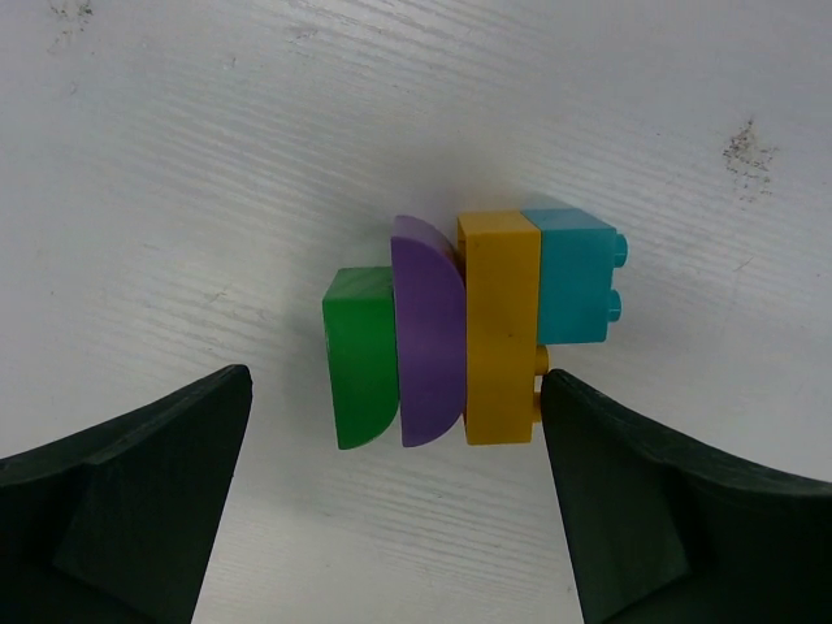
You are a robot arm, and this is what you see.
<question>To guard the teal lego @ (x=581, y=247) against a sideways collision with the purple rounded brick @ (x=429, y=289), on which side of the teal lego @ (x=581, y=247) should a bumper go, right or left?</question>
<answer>Left</answer>
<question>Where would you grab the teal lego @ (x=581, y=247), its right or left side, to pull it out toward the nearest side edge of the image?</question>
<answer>Right</answer>
